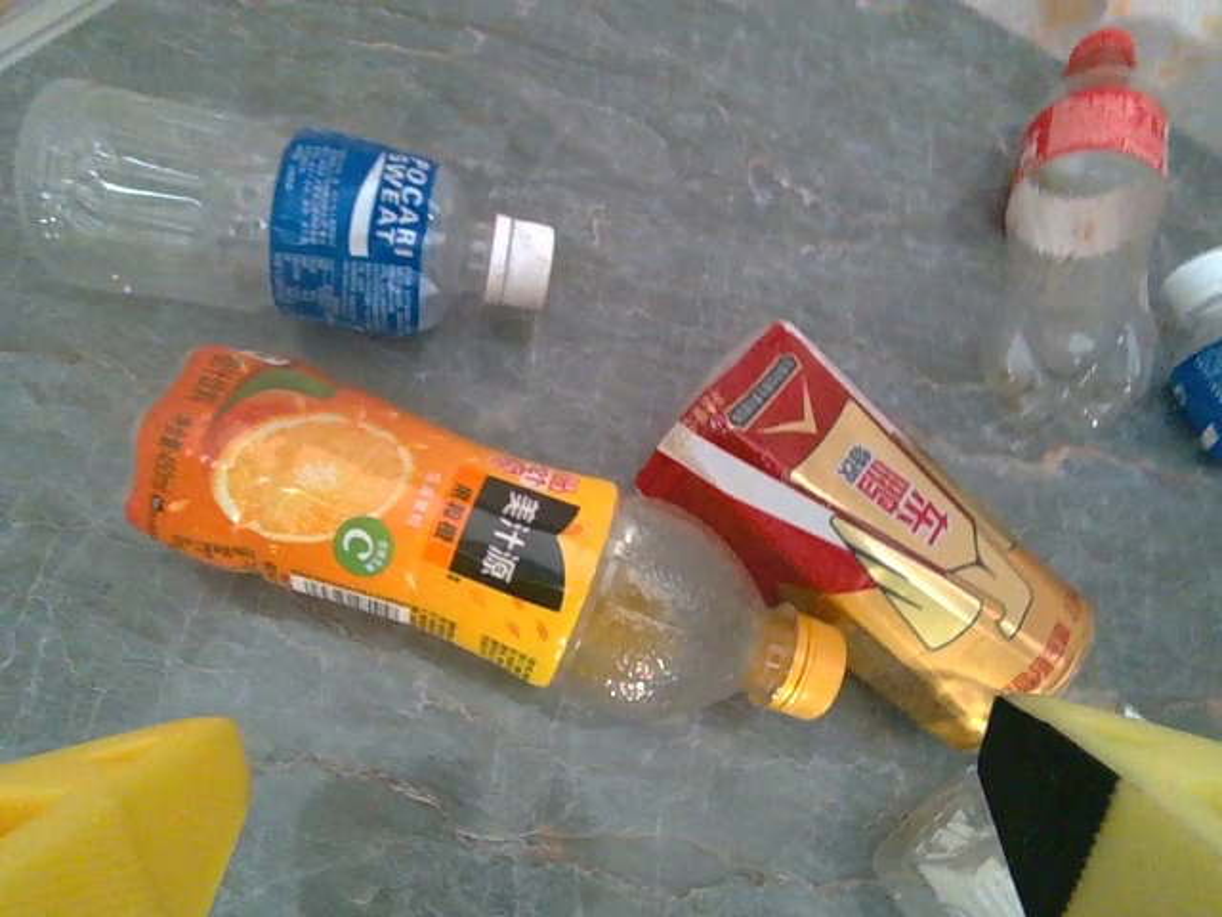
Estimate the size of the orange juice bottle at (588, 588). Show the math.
Actual size ≈ 20.1 cm
Endpoints: (144, 421), (839, 682)
Size in pixels = sqrt((839 - 144)^2 + (682 - 421)^2) = 742 px
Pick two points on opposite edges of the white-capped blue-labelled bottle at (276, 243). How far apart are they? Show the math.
Actual size ≈ 5.7 cm
Endpoints: (264, 307), (299, 133)
Size in pixels = sqrt((299 - 264)^2 + (307 - 133)^2) = 177 px
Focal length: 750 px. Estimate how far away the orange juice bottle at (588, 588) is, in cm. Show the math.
Distance = focal length * actual size / size in pixels = 750 * 20.1 / 742 = 20.3 cm
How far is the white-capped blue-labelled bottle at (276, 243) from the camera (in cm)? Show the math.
Distance = focal length * actual size / size in pixels = 750 * 5.7 / 177 = 24.2 cm
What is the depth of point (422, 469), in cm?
20.2
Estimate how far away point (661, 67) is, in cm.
37.4
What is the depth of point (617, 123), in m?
0.352
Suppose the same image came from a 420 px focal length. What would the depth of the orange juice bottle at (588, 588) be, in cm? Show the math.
Distance = focal length * actual size / size in pixels = 420 * 20.1 / 742 = 11.4 cm
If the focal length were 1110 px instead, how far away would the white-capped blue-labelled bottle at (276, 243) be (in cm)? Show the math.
Distance = focal length * actual size / size in pixels = 1110 * 5.7 / 177 = 35.7 cm
